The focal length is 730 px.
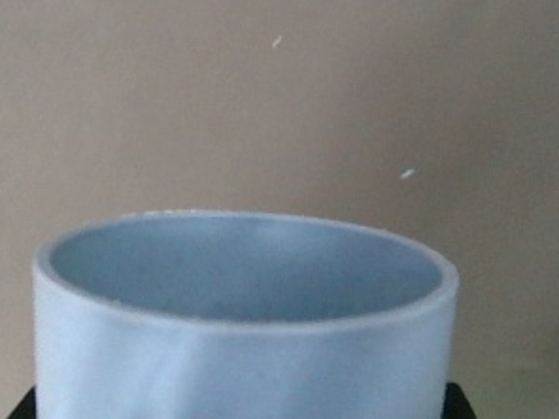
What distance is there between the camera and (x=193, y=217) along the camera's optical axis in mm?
167

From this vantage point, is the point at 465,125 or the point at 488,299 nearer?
the point at 465,125

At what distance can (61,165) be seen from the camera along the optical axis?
0.623 meters

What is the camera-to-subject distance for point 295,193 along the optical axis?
62.8 cm

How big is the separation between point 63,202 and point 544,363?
1.632 ft

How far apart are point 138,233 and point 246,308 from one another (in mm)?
31

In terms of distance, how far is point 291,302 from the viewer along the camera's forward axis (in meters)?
0.174

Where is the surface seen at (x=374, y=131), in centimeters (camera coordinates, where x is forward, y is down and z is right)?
(58.3, -6.3, 7.6)

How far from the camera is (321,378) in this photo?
108mm

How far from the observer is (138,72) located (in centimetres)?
56.2

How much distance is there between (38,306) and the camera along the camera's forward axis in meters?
0.123

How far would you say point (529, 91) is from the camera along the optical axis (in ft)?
1.812

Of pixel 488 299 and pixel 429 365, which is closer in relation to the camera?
pixel 429 365

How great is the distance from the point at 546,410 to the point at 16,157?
60.0cm

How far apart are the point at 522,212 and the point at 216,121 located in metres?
0.272

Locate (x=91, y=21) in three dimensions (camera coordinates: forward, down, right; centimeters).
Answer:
(53.7, -14.0, -14.0)

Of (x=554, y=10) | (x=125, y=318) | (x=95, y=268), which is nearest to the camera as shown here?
(x=125, y=318)

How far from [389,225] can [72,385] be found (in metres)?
0.544

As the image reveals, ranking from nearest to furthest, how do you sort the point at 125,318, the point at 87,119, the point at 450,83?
the point at 125,318 → the point at 450,83 → the point at 87,119

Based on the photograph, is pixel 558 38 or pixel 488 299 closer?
pixel 558 38

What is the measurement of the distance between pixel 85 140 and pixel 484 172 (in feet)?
1.087

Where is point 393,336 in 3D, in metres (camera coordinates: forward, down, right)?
(0.113, 0.019, 0.017)

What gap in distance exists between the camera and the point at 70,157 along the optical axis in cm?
61.8
